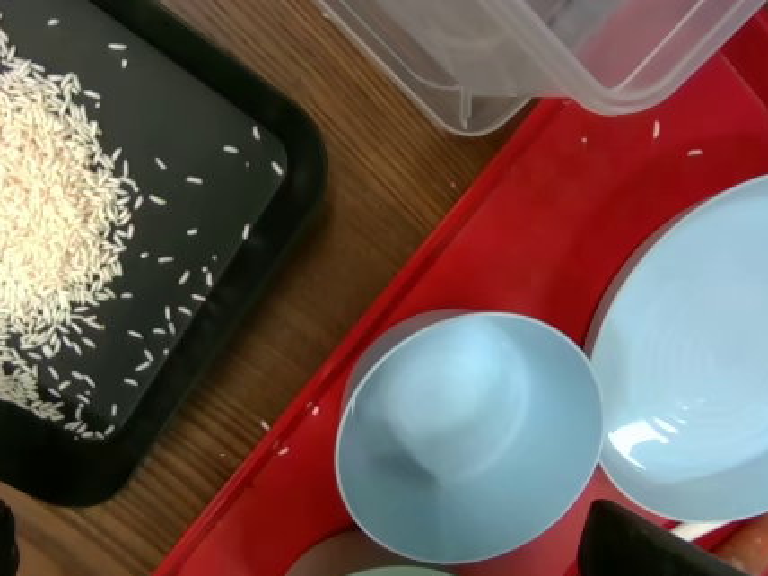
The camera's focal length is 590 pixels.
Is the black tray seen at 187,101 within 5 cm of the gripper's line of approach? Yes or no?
no
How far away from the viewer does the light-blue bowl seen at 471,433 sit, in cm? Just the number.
29.7
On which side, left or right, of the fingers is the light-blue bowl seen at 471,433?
right
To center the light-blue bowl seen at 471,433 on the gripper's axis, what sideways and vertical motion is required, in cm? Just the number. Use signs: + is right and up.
[8.6, -10.8]
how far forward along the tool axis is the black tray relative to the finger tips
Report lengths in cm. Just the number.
18.1
